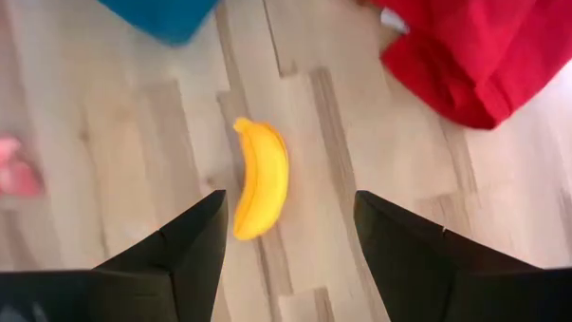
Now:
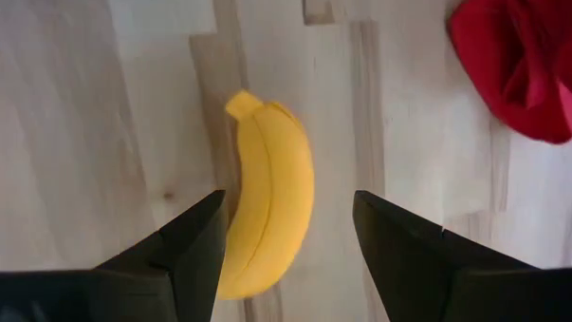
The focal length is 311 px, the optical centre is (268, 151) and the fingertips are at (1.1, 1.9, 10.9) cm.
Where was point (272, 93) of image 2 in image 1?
[265, 120]
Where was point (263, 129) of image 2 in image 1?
[251, 138]
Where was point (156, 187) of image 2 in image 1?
[203, 176]
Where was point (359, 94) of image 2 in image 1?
[323, 113]
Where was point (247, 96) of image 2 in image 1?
[244, 119]
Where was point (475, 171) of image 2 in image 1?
[436, 160]
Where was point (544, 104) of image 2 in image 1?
[470, 102]
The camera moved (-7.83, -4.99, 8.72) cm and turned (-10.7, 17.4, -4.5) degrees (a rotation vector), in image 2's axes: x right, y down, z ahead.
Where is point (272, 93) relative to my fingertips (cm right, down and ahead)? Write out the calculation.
Match in image 1: (265, 120)
Lens distortion: small
Without the rotation = (265, 120) rotated by (10.7, -17.4, 4.5) degrees = (170, 52)
Parallax in x = 170 − 272 = -102 px
Pixels from centre = 170 − 268 = -98 px
Depth = (focal length × move right − pixels from centre × move ahead) ÷ parallax = (311 × (-7.83) − (-98) × 8.72) ÷ (-102) = (-2435.13 − (-854.56)) ÷ (-102) = -1580.57 ÷ (-102) = 15.5 cm
Right of the camera = (x − centre x) × depth ÷ focal length = (272 − 268) × 15.5 ÷ 311 = 0.2 cm
Down from the camera = (y − centre y) × depth ÷ focal length = (93 − 151) × 15.5 ÷ 311 = -2.9 cm
Offset = (right, down, depth) − fingertips = (0.2, -2.9, 15.5) − (1.1, 1.9, 10.9) = (-0.9, -4.8, 4.6) cm
Is that point where the fingertips would close? no
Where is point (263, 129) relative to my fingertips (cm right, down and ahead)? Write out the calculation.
Match in image 1: (251, 138)
Lens distortion: small
Without the rotation = (251, 138) rotated by (10.7, -17.4, 4.5) degrees = (153, 70)
Parallax in x = 153 − 263 = -110 px
Pixels from centre = 153 − 268 = -115 px
Depth = (focal length × move right − pixels from centre × move ahead) ÷ parallax = (311 × (-7.83) − (-115) × 8.72) ÷ (-110) = (-2435.13 − (-1002.8)) ÷ (-110) = -1432.33 ÷ (-110) = 13.0 cm
Right of the camera = (x − centre x) × depth ÷ focal length = (263 − 268) × 13.0 ÷ 311 = -0.2 cm
Down from the camera = (y − centre y) × depth ÷ focal length = (129 − 151) × 13.0 ÷ 311 = -0.9 cm
Offset = (right, down, depth) − fingertips = (-0.2, -0.9, 13.0) − (1.1, 1.9, 10.9) = (-1.3, -2.8, 2.1) cm
Is that point where the fingertips would close? no
